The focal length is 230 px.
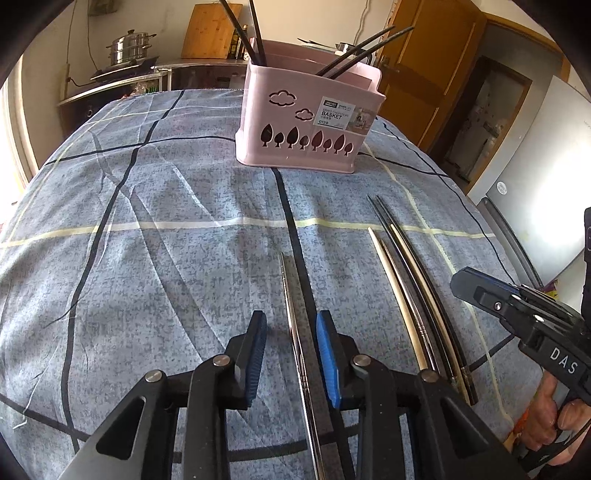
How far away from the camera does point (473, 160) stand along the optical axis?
2.647m

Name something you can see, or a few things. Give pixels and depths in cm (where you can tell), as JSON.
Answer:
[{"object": "pink utensil basket", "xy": [308, 122], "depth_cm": 20.3}, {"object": "tablecloth", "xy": [166, 240], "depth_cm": 14.6}, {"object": "steel pot", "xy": [129, 50]}, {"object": "lone steel chopstick", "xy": [291, 314], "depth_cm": 13.8}]

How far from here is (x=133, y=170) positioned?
0.600ft

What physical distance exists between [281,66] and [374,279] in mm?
231

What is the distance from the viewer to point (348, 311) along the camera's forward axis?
148 mm

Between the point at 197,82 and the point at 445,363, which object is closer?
the point at 445,363

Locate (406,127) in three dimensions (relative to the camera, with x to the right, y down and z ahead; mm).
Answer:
(844, -975, 1336)

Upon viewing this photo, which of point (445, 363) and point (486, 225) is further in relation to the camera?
point (486, 225)

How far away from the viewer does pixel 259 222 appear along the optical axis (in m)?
0.177

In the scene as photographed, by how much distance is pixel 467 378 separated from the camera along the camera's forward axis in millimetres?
127

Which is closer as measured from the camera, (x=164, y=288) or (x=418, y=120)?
(x=164, y=288)

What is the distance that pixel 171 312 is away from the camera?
0.119m

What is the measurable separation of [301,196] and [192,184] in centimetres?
10.3

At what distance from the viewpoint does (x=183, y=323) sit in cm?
11.7

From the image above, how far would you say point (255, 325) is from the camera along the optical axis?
0.347 ft

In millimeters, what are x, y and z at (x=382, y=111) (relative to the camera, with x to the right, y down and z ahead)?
(608, -993, 1213)

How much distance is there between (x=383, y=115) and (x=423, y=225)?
4.779 feet

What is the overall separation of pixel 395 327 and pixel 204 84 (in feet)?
5.174
